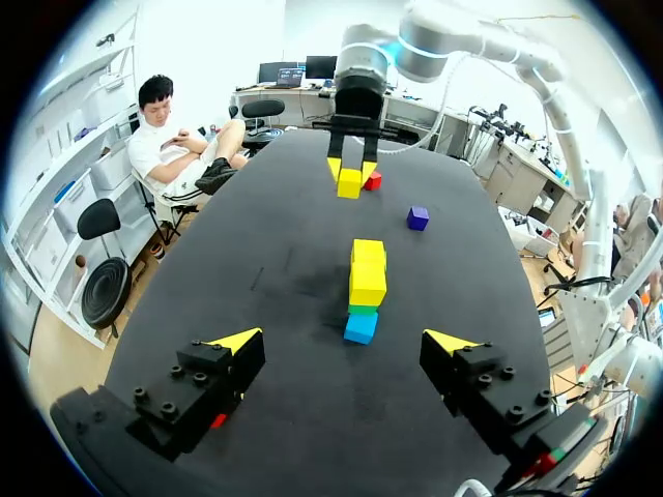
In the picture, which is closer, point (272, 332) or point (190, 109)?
point (272, 332)

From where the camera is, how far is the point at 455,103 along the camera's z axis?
207.1 cm

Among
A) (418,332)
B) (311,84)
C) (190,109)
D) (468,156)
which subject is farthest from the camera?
(468,156)

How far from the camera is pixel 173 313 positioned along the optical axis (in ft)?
0.75

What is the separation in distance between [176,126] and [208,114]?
1251 millimetres

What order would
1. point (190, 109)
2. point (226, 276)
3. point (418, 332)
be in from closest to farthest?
point (418, 332), point (226, 276), point (190, 109)

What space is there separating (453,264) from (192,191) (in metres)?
1.19

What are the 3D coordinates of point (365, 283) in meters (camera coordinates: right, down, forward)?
(0.021, 0.027, 0.195)

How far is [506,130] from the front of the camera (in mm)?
1402

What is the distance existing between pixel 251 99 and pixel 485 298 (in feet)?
9.96

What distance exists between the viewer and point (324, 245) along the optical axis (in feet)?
1.11

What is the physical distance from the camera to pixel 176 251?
298 millimetres

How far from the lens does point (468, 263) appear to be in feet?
1.13

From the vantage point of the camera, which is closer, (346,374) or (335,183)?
(346,374)

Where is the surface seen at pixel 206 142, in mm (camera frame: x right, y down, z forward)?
(-859, -708, 1063)

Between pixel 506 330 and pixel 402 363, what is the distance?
0.19 metres

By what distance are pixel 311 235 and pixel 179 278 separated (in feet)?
0.74

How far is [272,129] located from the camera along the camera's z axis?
1.35m

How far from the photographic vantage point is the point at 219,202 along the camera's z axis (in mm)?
389

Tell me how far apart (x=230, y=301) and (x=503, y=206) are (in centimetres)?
220.7

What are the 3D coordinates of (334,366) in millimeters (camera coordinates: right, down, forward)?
(-8, 127, 222)

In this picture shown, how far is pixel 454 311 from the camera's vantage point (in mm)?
280

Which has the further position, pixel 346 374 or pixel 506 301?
pixel 506 301
